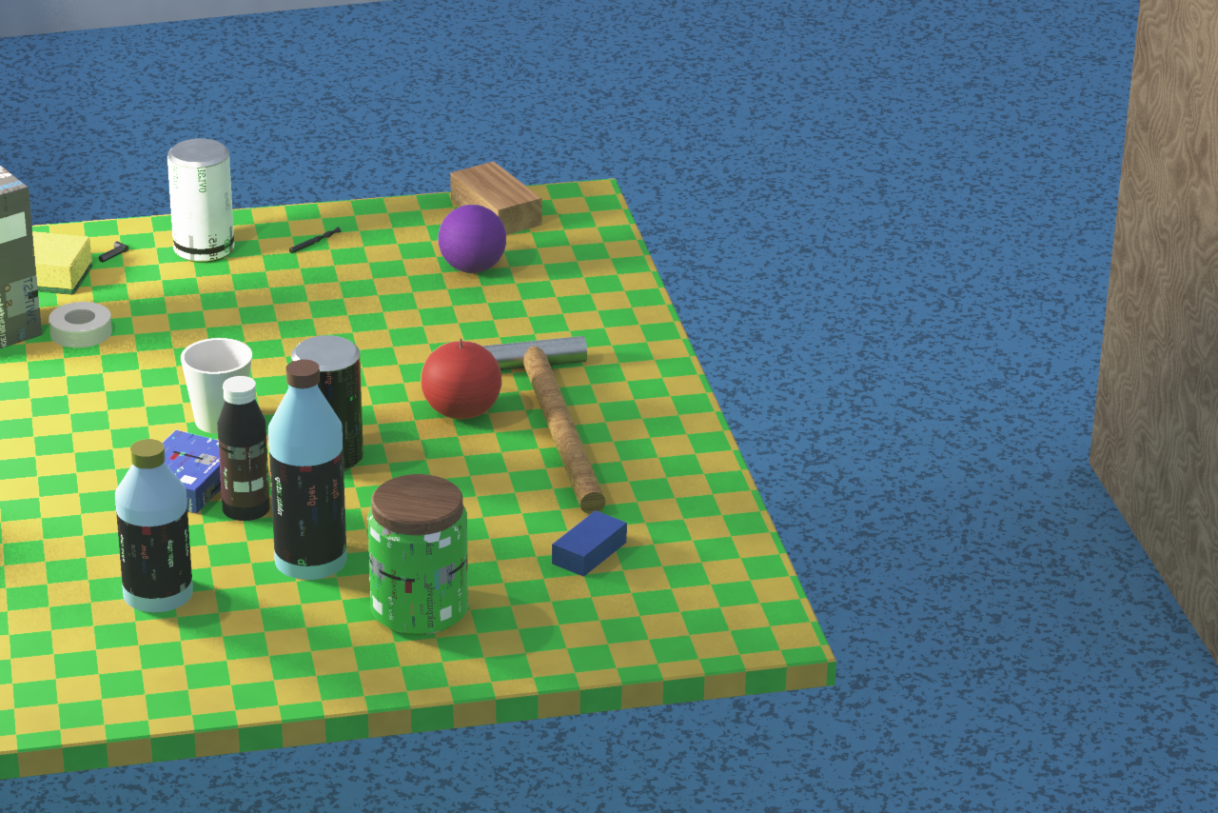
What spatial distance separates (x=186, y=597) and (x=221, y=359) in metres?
0.349

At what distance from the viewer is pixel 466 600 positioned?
279.4cm

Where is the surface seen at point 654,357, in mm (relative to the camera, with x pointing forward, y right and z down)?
(3210, 47, -51)

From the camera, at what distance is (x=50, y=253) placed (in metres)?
3.309

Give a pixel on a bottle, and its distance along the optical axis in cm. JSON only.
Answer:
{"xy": [153, 532], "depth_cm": 275.9}

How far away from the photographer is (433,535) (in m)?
2.725

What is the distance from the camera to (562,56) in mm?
5803

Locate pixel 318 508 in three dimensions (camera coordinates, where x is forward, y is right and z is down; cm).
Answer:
(281.4, -26.4, 9.3)

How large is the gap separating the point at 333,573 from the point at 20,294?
1.822 ft

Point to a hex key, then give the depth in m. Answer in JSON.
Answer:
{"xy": [114, 251], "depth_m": 3.378}

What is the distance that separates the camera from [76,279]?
3309 mm

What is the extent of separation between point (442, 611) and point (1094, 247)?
8.656 ft

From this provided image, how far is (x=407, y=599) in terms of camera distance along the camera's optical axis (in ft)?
9.030

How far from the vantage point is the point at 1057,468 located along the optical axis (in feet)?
15.027

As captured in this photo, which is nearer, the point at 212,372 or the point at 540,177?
the point at 212,372

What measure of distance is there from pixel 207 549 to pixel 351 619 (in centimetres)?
18.0

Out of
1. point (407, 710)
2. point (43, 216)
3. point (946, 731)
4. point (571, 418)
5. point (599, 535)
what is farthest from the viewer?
point (43, 216)

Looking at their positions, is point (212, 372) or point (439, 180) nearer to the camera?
point (212, 372)

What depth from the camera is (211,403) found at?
304.5cm
